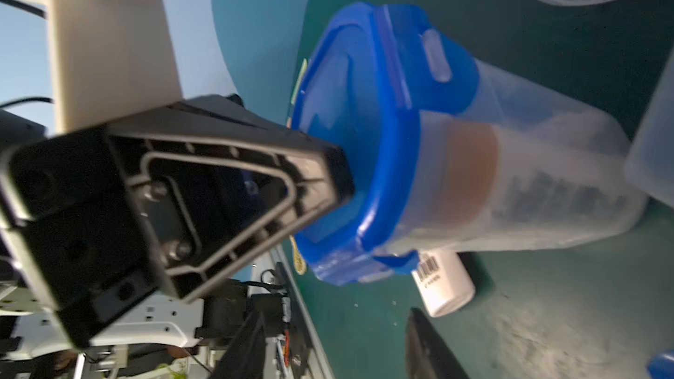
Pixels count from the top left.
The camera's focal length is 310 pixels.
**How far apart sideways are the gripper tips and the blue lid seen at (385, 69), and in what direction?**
0.6 inches right

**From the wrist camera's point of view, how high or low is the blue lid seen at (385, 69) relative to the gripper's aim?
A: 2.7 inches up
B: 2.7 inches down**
A

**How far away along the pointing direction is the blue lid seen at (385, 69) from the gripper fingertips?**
1.0 inches

